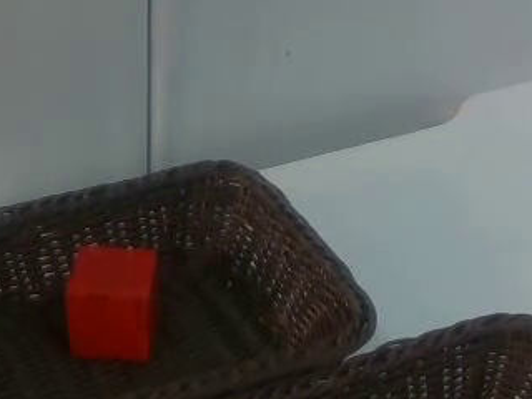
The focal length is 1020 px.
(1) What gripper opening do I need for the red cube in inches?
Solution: A gripper closing on the red cube needs an opening of about 2.0 inches.
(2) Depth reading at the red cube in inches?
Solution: Relative to the camera, the red cube sits at a depth of 22.8 inches.
